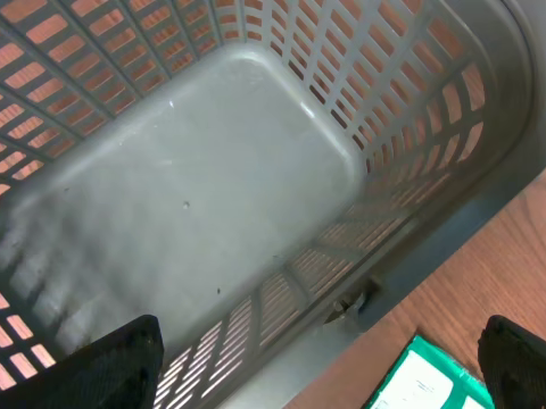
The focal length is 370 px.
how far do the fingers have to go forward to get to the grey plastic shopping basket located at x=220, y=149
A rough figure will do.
The forward offset of the grey plastic shopping basket located at x=220, y=149 from the gripper's fingertips along the gripper's axis is 13 inches.
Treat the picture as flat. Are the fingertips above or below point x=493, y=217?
In the picture, the fingertips are below point x=493, y=217.
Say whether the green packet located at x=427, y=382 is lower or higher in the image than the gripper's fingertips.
The green packet located at x=427, y=382 is lower in the image.
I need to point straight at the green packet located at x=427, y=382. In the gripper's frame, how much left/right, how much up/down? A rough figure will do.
To center the green packet located at x=427, y=382 on the tool axis, the gripper moves 5 inches right and 11 inches down.
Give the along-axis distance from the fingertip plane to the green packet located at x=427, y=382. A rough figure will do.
Counting only the direction the gripper points, the green packet located at x=427, y=382 is ahead of the jaw tips by 8 inches.
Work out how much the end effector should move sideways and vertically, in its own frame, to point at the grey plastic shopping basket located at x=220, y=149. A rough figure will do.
The sideways and vertical offset from the gripper's axis to the grey plastic shopping basket located at x=220, y=149 is 4 inches left and 2 inches down.
